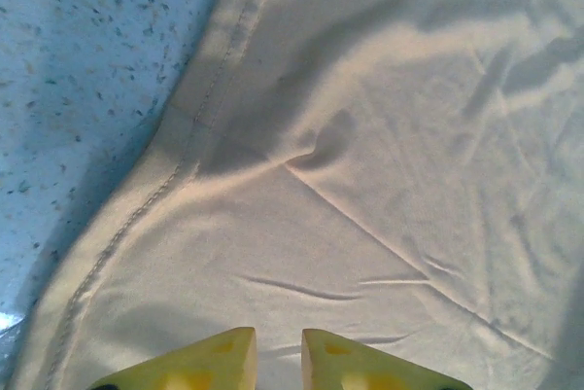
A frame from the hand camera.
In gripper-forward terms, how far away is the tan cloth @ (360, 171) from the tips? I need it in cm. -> 10.7 cm.
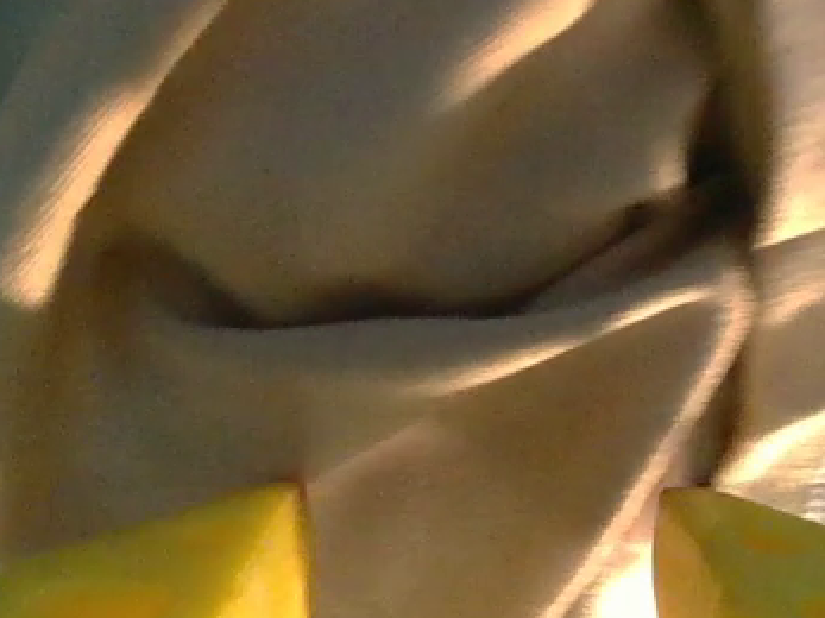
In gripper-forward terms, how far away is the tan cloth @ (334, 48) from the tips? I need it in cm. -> 0.7 cm.
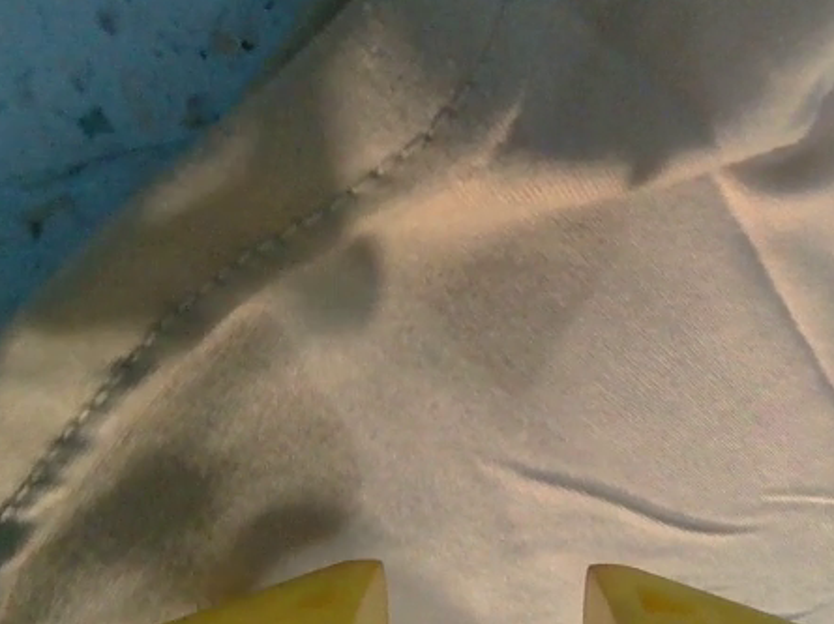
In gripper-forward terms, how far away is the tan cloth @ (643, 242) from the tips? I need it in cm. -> 3.0 cm.
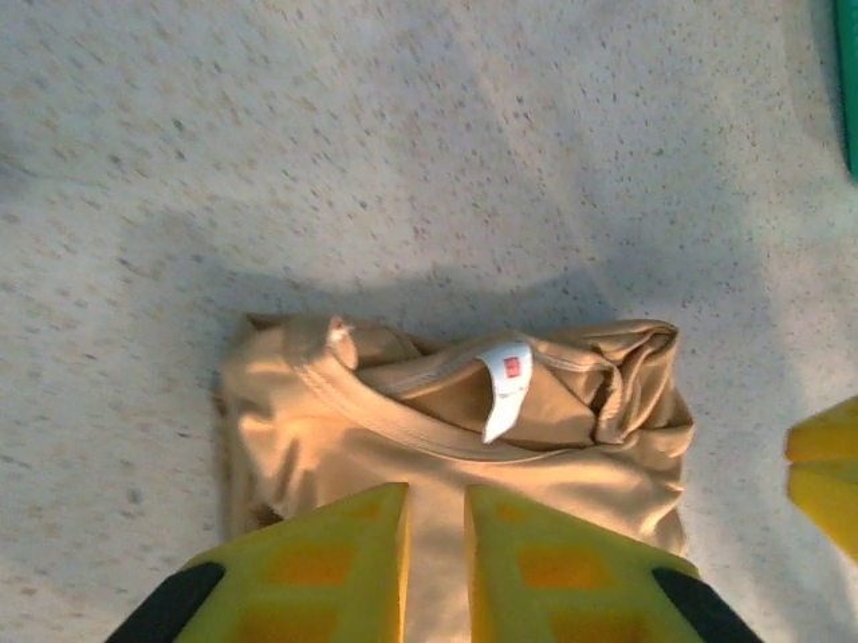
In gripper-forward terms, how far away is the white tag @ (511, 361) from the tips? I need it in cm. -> 10.7 cm.
